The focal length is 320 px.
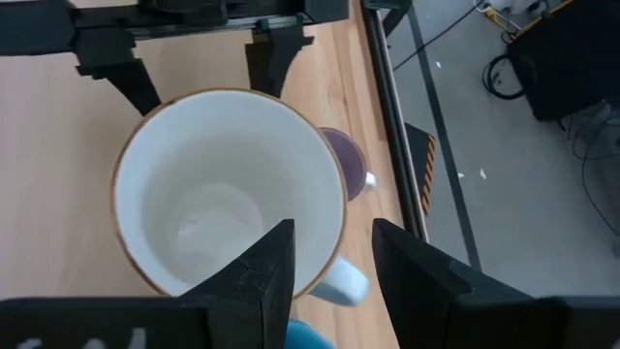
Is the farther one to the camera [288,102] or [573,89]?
[573,89]

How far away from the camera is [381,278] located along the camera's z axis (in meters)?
0.095

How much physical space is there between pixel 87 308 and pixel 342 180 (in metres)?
0.121

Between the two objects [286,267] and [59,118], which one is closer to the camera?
[286,267]

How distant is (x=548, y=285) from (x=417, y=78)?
4.394ft

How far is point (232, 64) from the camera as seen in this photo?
28.1cm

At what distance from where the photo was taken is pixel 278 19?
0.197m

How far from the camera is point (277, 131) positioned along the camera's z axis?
14.6 centimetres

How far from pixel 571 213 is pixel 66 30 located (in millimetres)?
2521

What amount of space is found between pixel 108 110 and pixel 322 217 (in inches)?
7.46

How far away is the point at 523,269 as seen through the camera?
1.663 m

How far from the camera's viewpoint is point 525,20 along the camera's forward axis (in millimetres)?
2351

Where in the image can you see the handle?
(341, 281)

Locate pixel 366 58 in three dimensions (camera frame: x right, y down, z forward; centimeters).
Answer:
(10.2, -20.3, 54.8)

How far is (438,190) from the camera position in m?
1.593

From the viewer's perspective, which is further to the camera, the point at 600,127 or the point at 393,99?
the point at 600,127

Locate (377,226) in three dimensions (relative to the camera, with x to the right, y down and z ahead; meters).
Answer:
(0.022, 0.016, 0.100)

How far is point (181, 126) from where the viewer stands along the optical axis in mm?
133
